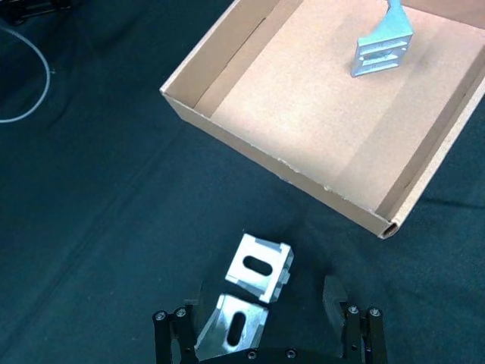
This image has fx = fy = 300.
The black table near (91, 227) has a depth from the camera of 25.4 cm.
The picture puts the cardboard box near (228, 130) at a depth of 21.5 cm.
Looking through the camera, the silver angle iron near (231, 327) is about 19.9 cm away.
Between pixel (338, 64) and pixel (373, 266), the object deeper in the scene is pixel (338, 64).
